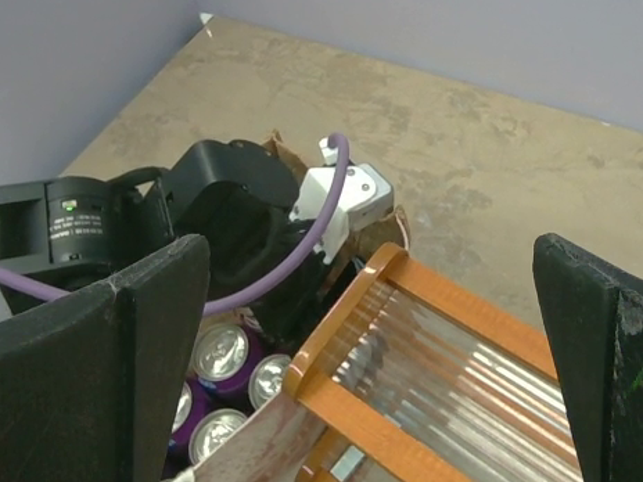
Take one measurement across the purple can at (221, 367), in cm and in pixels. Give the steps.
Actual size ≈ 6.3 cm
Opposite edges: (211, 392), (239, 326)
Size in the image = √((239 − 211)² + (392 − 326)²) = 72 px
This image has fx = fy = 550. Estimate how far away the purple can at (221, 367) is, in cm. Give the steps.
Depth = focal length × actual size ÷ size in the image = 550 × 6.3 ÷ 72 = 48.1 cm
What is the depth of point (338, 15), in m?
0.847
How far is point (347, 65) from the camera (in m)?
0.871
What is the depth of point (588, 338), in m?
0.111
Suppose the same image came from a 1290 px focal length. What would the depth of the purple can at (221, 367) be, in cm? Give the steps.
Depth = focal length × actual size ÷ size in the image = 1290 × 6.3 ÷ 72 = 112.9 cm
